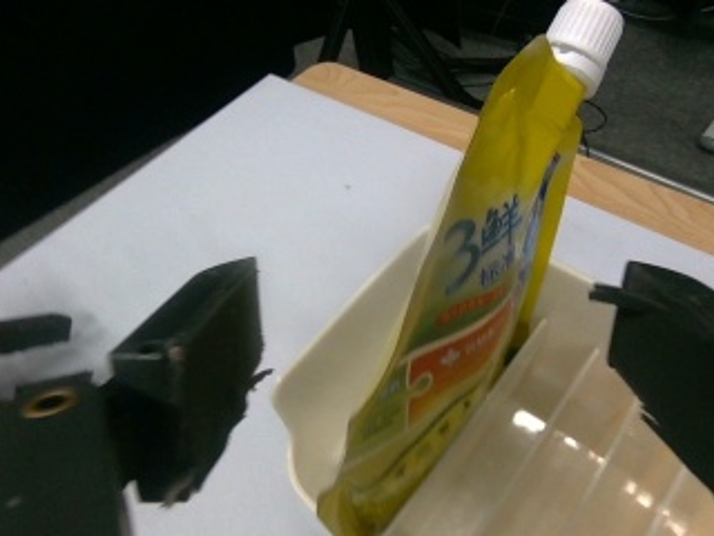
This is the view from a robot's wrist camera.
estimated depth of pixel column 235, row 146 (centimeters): 45
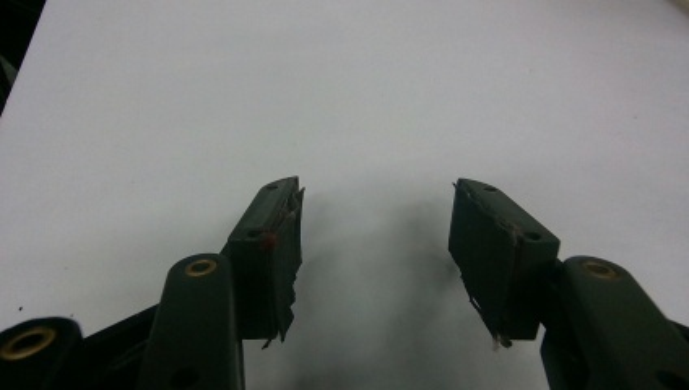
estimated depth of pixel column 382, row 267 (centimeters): 11
